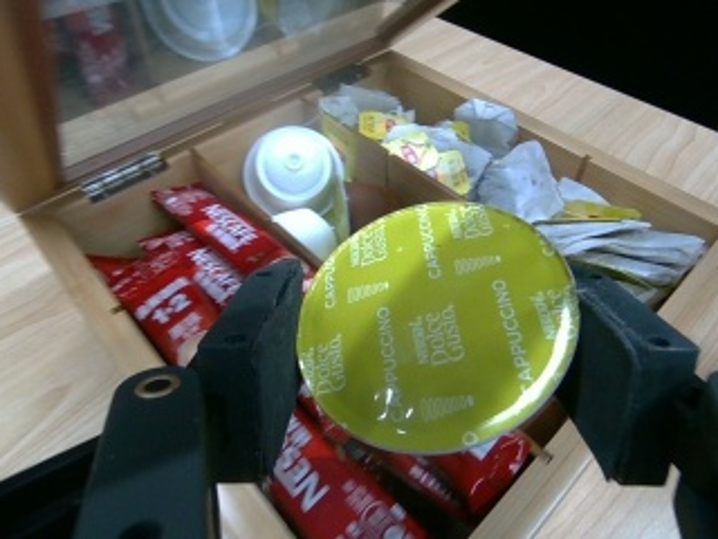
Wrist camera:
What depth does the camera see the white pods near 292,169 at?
Roughly 23.5 cm.
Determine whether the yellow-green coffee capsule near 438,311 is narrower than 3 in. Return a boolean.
true
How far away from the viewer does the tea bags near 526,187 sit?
Maybe 23.7 cm.
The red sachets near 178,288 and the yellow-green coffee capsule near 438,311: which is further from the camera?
I'd go with the red sachets.
